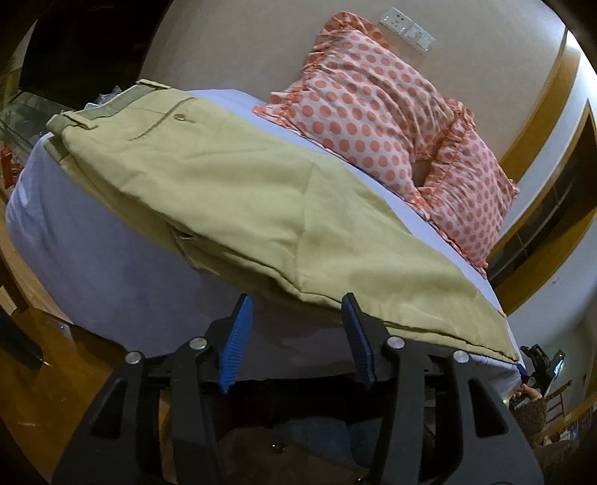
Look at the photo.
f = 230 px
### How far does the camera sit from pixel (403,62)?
I'd estimate 44.1 cm.

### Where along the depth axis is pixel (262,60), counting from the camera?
About 51.4 cm.

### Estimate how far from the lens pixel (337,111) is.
About 44.6 cm from the camera.

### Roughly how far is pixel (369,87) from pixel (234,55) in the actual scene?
About 41.9 cm, straight-line.

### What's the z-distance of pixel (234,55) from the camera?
It's 50.1 cm away.

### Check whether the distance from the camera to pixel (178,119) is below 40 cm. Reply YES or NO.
YES

